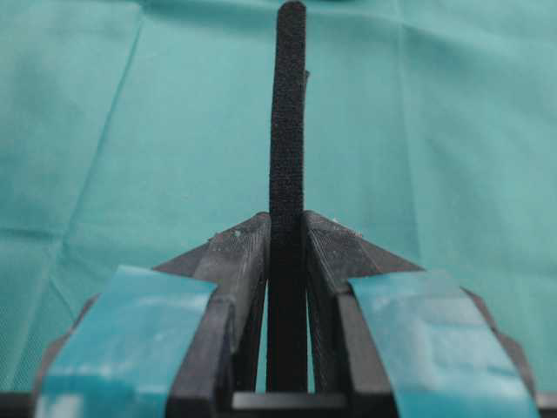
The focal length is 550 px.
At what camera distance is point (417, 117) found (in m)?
0.483

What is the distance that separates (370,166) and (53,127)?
0.255 m

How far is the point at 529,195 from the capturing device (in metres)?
0.436

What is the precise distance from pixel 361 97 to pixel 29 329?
0.326 metres

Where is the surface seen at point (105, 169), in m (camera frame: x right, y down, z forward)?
(-0.125, -0.027, 0.422)

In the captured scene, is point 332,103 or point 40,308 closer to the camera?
point 40,308

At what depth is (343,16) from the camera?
1.831 ft

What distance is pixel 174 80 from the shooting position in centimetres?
49.0

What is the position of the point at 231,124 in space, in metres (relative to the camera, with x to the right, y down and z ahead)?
(-0.032, -0.068, 0.465)

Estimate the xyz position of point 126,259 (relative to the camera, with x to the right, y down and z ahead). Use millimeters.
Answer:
(-98, 37, 377)

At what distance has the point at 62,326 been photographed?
1.126ft

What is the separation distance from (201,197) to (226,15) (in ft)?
0.714

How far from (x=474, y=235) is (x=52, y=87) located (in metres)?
0.361

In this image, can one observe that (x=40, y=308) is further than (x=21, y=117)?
No

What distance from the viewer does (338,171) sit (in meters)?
0.440

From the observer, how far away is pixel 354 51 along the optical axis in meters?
0.532

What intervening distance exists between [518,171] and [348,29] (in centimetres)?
21.6

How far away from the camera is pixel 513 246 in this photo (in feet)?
1.328

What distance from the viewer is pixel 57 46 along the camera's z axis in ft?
1.630

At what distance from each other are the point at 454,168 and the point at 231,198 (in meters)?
0.183

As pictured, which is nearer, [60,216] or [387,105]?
[60,216]
